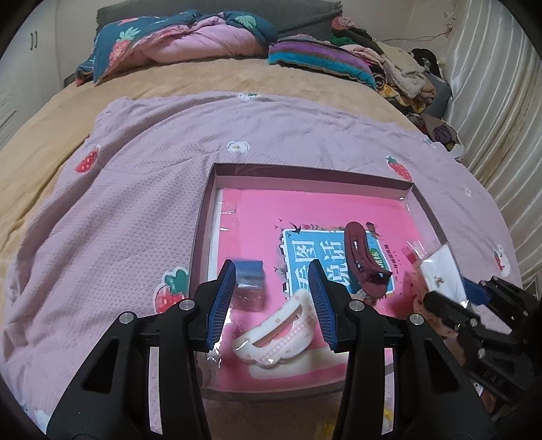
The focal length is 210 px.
Would the spot at pixel (205, 329) be more than 30mm from the camera in this shot?
1) Yes
2) No

1

Would the spot at pixel (227, 207) be more than 100mm from the camera in this shot?
1) Yes
2) No

1

Would the spot at pixel (151, 153) be more than 110mm from the camera in this shot?
1) No
2) Yes

2

